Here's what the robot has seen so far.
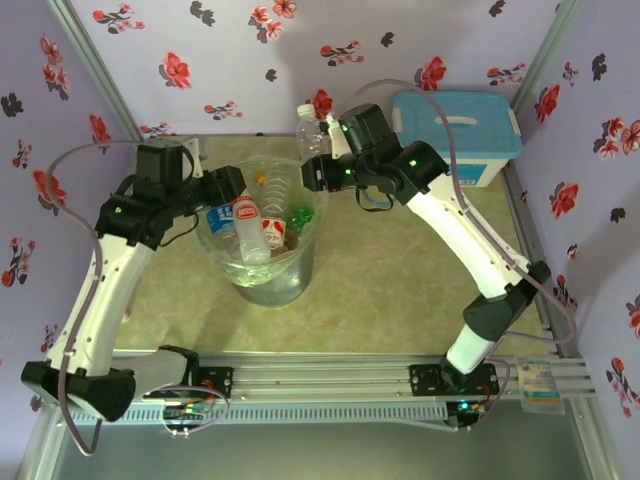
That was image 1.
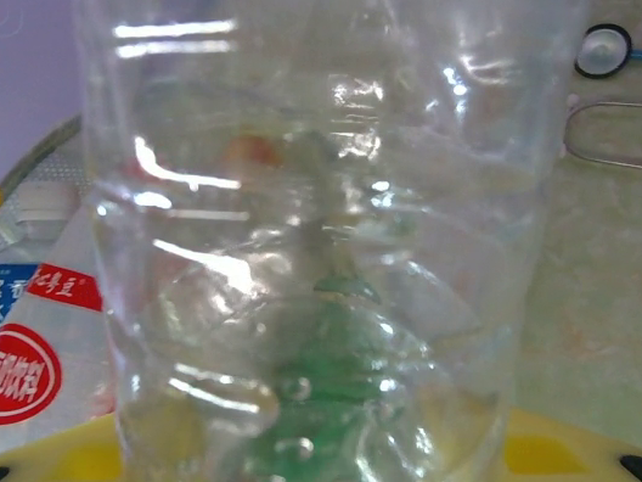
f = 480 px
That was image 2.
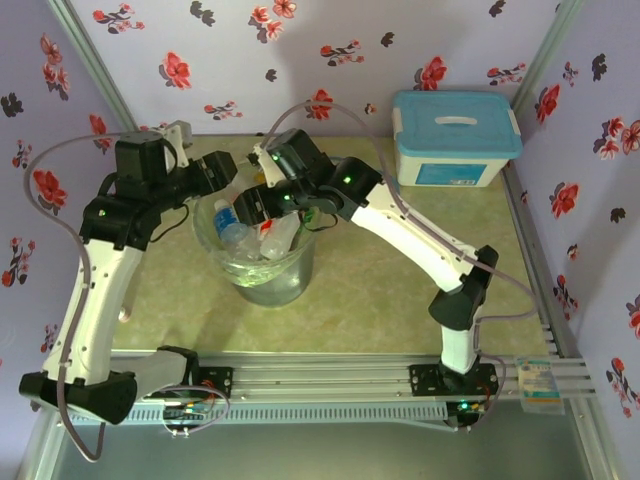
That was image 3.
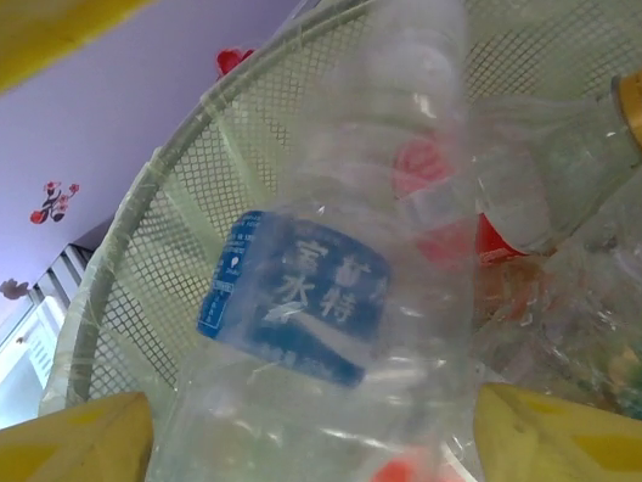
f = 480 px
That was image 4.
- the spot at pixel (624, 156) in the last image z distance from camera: 14.6 cm.
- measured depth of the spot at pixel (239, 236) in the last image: 16.0 cm.
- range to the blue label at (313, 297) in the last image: 14.6 cm.
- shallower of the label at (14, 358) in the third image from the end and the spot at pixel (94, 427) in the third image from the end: The spot at pixel (94, 427) in the third image from the end.
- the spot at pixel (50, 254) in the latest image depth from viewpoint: 61.2 cm.
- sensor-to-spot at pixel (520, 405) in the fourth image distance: 8.0 cm.
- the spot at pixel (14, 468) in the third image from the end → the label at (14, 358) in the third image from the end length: 14.1 cm.
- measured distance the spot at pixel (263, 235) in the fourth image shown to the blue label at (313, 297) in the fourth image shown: 2.7 cm.
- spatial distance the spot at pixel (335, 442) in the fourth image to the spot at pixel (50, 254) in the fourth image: 59.6 cm.
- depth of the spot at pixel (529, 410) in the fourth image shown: 7.8 cm.
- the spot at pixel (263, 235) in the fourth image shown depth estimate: 15.4 cm.
